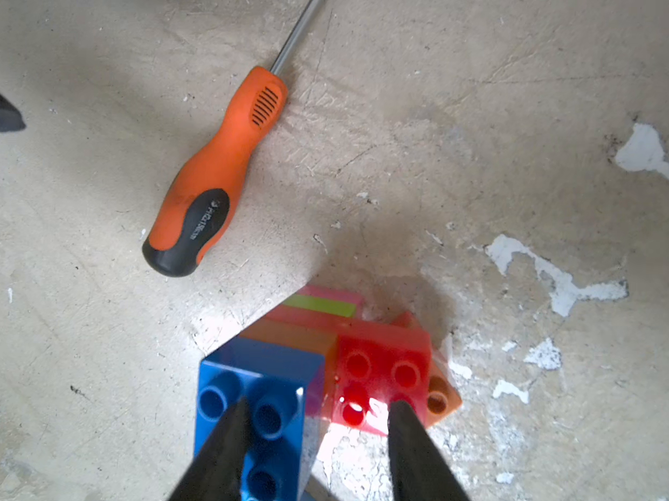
Question: left or right of the jaws: the orange-handled screwdriver located at (201, 201)
[1] right
[2] left
Answer: [2]

Question: left or right of the jaws: the blue brick located at (273, 374)
[1] left
[2] right
Answer: [1]

Question: How far is the orange-handled screwdriver located at (201, 201) in front of your fingers, counting only the direction they point?
[1] 4 in
[2] 5 in
[3] 8 in
Answer: [1]

